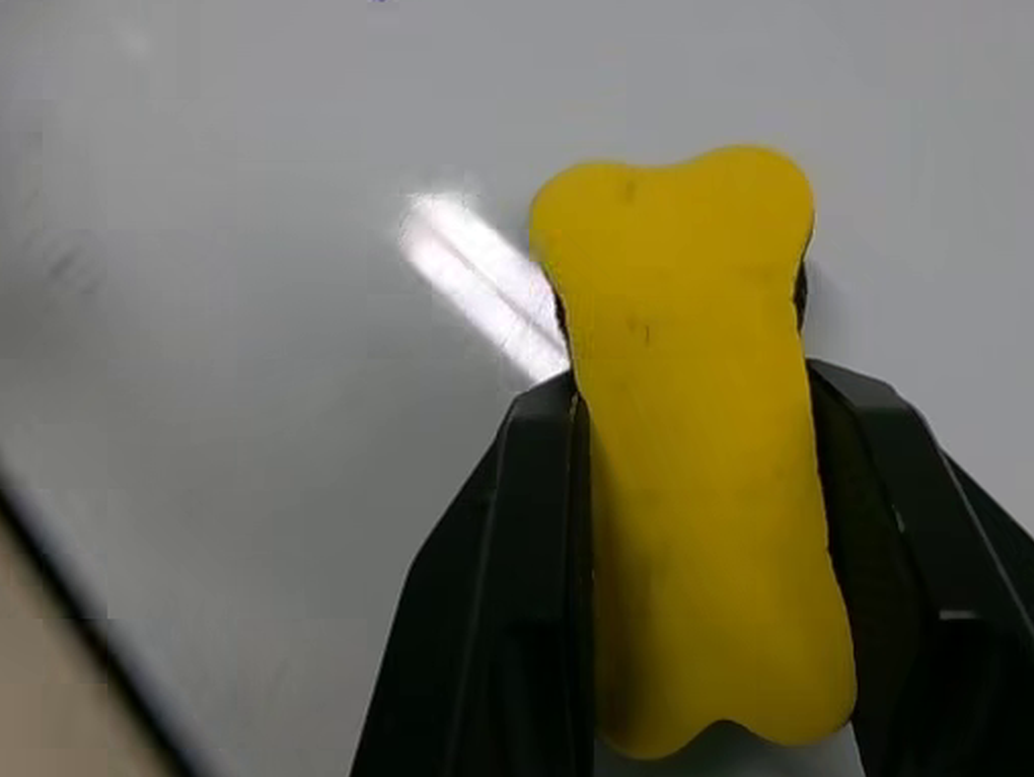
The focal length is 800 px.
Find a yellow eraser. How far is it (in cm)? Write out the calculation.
Position in the image: (670, 264)
Edge pixels: (666, 167), (717, 719)
Size in pixels = √((717 - 666)² + (719 - 167)²) = 554 px
Real size ≈ 6.4 cm
Depth = focal length · real size / size in pixels = 800 · 6.4 / 554 = 9.2 cm
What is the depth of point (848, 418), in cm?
8.1
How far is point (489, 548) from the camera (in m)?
0.067
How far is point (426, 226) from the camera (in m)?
0.134
